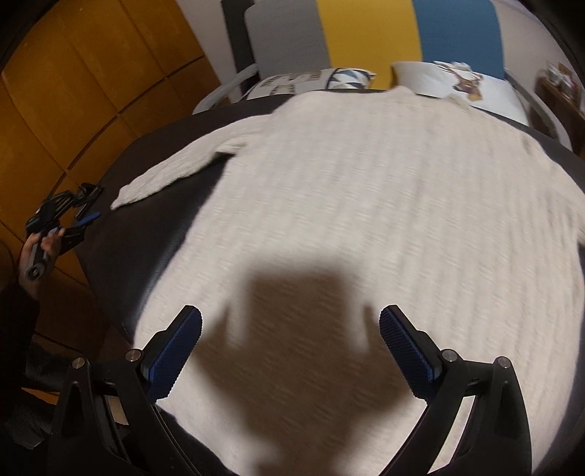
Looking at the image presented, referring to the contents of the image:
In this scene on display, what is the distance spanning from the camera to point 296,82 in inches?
28.52

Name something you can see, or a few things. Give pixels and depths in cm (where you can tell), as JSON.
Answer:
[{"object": "cream knitted sweater", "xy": [366, 205], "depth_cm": 22.9}, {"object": "dark round table", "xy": [121, 227]}]

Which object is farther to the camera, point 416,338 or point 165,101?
point 165,101

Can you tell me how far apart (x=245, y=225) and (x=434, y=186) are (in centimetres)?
22.9

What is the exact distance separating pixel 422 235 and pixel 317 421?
199mm

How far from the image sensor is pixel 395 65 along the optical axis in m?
0.607

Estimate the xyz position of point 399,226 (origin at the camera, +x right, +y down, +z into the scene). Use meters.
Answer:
(0.114, -0.018, 0.208)

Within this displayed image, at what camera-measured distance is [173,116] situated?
42.21 inches

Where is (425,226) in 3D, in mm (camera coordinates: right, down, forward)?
(142, -19, 199)

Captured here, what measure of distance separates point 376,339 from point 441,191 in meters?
0.179

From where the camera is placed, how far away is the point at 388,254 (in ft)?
0.654

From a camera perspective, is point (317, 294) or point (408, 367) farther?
point (317, 294)

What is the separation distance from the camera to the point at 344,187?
24.8 cm

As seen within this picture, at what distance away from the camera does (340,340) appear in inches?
6.74

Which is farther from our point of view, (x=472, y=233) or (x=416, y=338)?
(x=472, y=233)

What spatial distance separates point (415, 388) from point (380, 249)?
0.502 ft

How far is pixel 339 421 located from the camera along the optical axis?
0.135 m

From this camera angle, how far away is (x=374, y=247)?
0.207 meters
